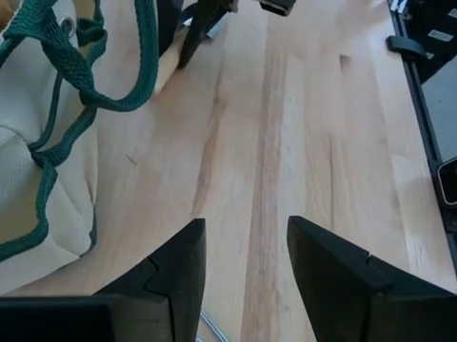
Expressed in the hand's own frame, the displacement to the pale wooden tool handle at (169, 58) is 5.4 cm to the left, 5.9 cm up and 21.4 cm forward.
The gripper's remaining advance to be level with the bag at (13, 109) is 0.8 cm.
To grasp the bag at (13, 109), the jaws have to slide left.
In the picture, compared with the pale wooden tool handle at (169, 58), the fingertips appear lower.
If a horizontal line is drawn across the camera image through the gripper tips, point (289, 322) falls below it.
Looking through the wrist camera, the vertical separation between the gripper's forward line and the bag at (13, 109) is 4.1 cm up.
